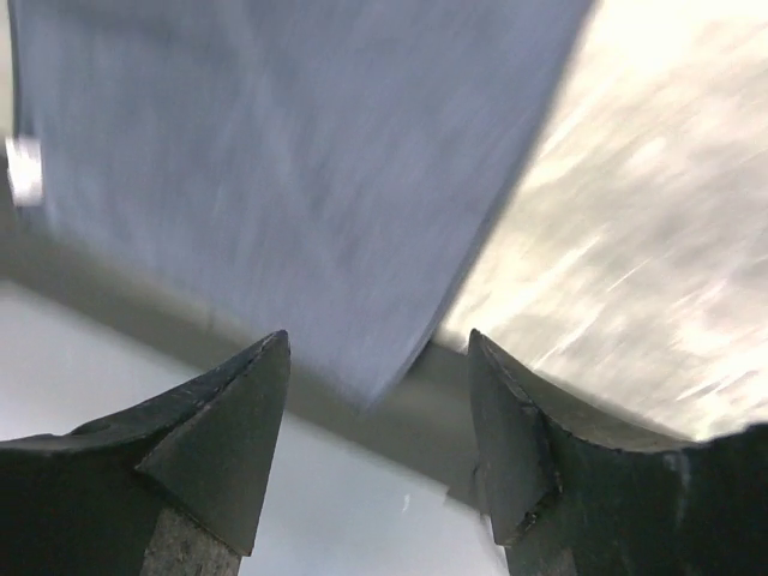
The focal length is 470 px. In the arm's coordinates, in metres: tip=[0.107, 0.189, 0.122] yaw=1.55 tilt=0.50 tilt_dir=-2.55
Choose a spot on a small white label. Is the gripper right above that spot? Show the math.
Small white label: pixel (25, 156)
Where the gripper would land: (451, 225)
Error right in the picture: about -0.285 m
Error up in the picture: about 0.022 m
Picture right, in the arm's axes = (cos(yaw), sin(yaw)) = (cos(1.55), sin(1.55)) = (0.021, 1.000)
Picture up, in the arm's axes = (-sin(yaw), cos(yaw)) = (-1.000, 0.021)
Move = error right * picture right + error up * picture up = -0.285 * (0.021, 1.000) + 0.022 * (-1.000, 0.021) = (-0.028, -0.285) m
Goal = tip + move = (0.107, 0.189) + (-0.028, -0.285) = (0.079, -0.096) m
Distance to move = sqrt((-0.028)^2 + (-0.285)^2) = 0.286 m
Lined up (within 0.02 m)? 0.286 >= 0.02, so no
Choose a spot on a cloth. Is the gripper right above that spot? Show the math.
Cloth: pixel (307, 165)
Where the gripper would land: (451, 225)
Error right in the picture: about -0.081 m
Error up in the picture: about 0.027 m
Picture right, in the arm's axes = (cos(yaw), sin(yaw)) = (cos(1.55), sin(1.55)) = (0.021, 1.000)
Picture up, in the arm's axes = (-sin(yaw), cos(yaw)) = (-1.000, 0.021)
Move = error right * picture right + error up * picture up = -0.081 * (0.021, 1.000) + 0.027 * (-1.000, 0.021) = (-0.029, -0.080) m
Goal = tip + move = (0.107, 0.189) + (-0.029, -0.080) = (0.078, 0.109) m
Distance to move = sqrt((-0.029)^2 + (-0.080)^2) = 0.085 m
Lined up (within 0.02 m)? 0.085 >= 0.02, so no
